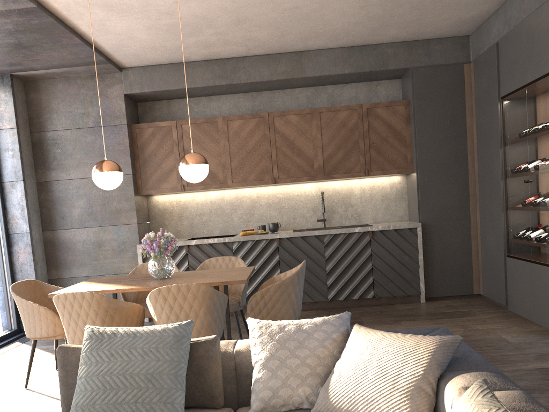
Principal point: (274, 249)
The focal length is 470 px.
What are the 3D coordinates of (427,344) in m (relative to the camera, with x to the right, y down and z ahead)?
(0.61, 0.38, 1.89)

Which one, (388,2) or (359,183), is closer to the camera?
(388,2)

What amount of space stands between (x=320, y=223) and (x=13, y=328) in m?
3.93

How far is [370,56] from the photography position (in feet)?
18.0

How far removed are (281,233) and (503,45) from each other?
2.99 m

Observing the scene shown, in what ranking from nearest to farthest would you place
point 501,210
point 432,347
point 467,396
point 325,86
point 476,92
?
point 467,396 → point 432,347 → point 501,210 → point 476,92 → point 325,86

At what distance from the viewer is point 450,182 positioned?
557 centimetres

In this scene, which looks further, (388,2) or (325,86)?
(325,86)

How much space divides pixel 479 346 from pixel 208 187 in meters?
3.54

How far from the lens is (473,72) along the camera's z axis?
5382mm

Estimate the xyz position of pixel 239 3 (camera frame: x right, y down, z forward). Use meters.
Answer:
(-0.31, -2.14, 4.12)

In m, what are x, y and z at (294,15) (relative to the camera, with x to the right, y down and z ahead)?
(0.19, -2.21, 4.48)

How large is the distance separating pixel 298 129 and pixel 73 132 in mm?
2720

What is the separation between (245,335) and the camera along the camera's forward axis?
4.83 metres

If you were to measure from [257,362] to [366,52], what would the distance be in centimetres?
450

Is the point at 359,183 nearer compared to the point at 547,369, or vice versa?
the point at 547,369

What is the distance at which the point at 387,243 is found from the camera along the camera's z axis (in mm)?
5611

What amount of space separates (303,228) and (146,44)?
111 inches

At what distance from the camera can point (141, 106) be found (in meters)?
6.14

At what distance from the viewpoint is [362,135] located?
572 centimetres

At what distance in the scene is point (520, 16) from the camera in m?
4.28

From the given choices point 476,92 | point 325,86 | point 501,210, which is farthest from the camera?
point 325,86

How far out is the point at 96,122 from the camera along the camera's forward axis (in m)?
5.69
